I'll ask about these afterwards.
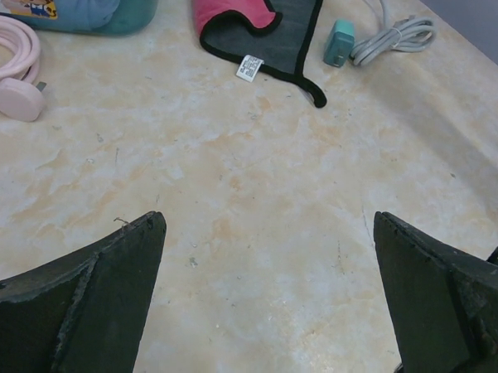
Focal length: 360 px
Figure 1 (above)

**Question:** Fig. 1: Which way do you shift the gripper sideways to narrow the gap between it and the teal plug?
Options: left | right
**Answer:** right

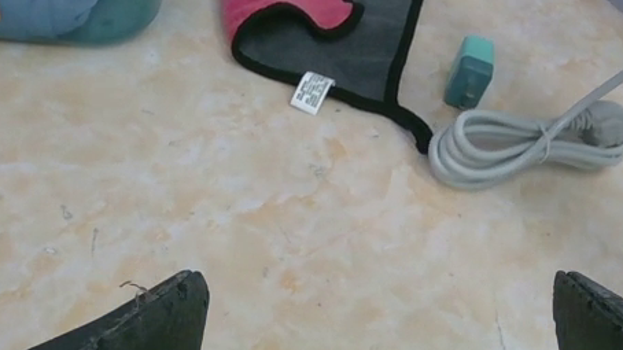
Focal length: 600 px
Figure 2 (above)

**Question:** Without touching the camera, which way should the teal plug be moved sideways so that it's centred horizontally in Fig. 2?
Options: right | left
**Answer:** left

